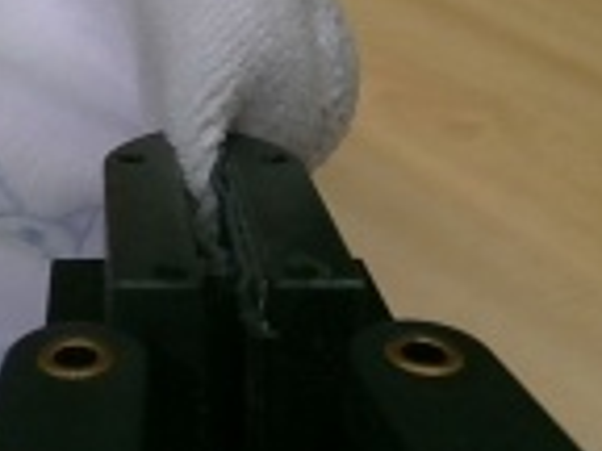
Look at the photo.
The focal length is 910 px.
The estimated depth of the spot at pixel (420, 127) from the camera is 25.2 centimeters.
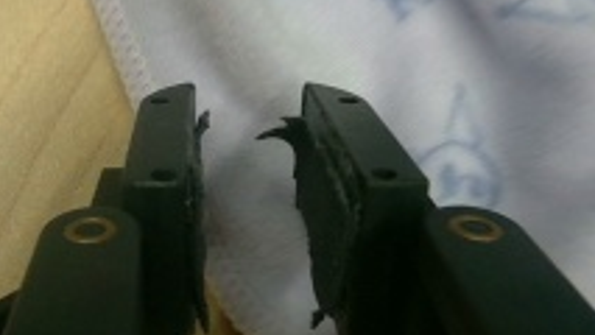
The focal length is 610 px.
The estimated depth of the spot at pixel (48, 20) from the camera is 11.5 centimeters.
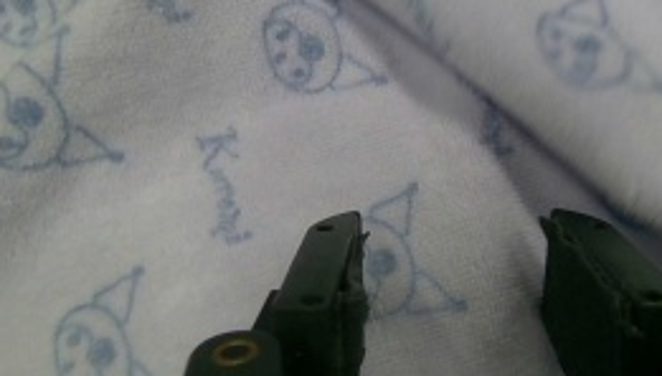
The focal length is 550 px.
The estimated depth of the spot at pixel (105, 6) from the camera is 14.4 centimeters.
